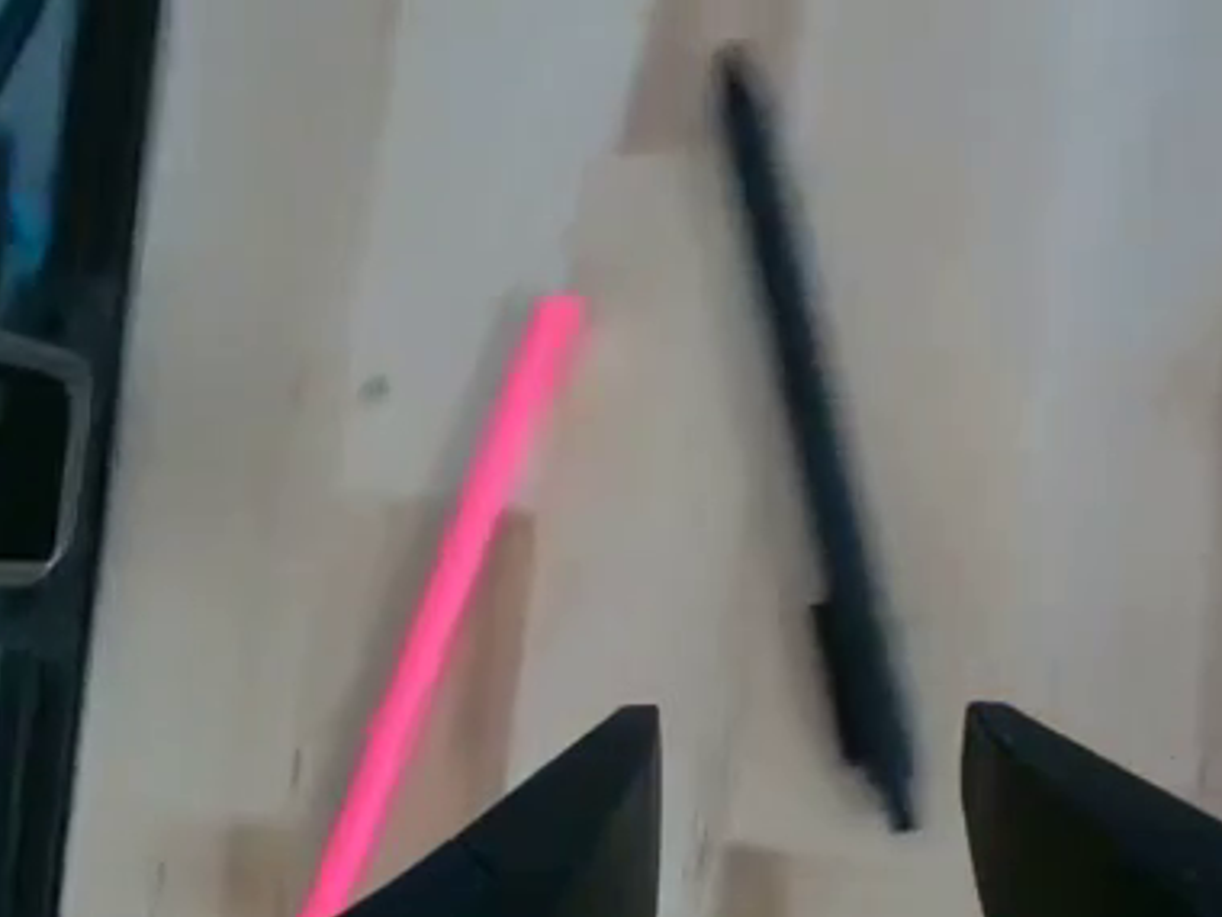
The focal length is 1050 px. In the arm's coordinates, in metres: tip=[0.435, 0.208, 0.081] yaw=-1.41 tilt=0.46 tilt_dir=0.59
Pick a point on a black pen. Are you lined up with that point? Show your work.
Black pen: pixel (840, 580)
Where the gripper would land: (879, 700)
Error right in the image ≈ -0.006 m
Error up in the image ≈ 0.020 m
Image right, in the arm's axes = (cos(yaw), sin(yaw)) = (cos(-1.41), sin(-1.41)) = (0.160, -0.987)
Image up, in the arm's axes = (-sin(yaw), cos(yaw)) = (0.987, 0.160)
Move = error right * image right + error up * image up = -0.006 * (0.160, -0.987) + 0.020 * (0.987, 0.160) = (0.019, 0.009) m
Target = tip + move = (0.435, 0.208) + (0.019, 0.009) = (0.454, 0.217) m
Distance to move = sqrt(0.019^2 + 0.009^2) = 0.021 m
Lined up (within 0.02 m)? 0.021 >= 0.02, so no
